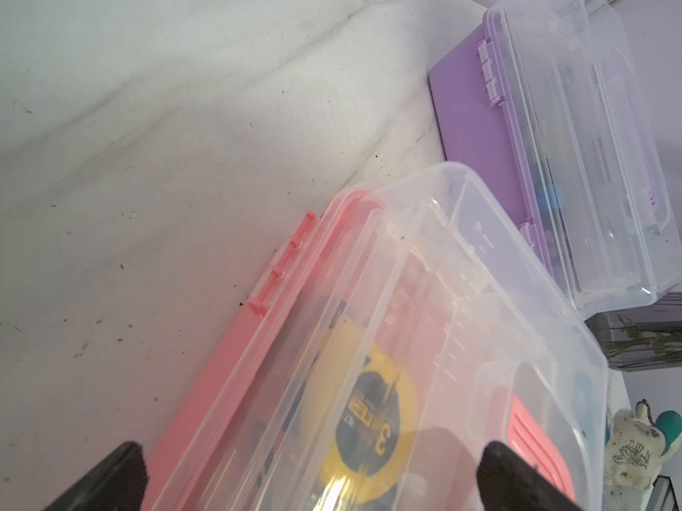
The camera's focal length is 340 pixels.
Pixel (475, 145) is 1.3 in above the table.
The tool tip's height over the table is 4.0 in.
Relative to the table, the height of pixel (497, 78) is 2.6 in.
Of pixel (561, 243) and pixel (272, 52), pixel (272, 52) is lower.
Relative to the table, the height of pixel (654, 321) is 2.7 in.
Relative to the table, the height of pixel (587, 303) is 3.2 in.
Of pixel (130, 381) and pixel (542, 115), pixel (130, 381) is lower.
